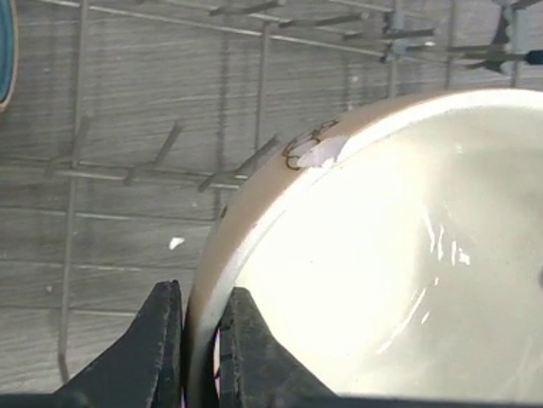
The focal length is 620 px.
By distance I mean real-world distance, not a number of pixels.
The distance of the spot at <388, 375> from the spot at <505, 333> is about 3.4 cm.
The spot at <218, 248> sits 12.1 cm from the camera.
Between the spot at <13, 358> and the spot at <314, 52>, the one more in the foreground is the spot at <13, 358>.
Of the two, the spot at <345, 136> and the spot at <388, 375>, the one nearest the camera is the spot at <345, 136>.
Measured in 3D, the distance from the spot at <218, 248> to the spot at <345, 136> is 3.2 cm.
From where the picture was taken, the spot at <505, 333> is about 17.8 cm away.
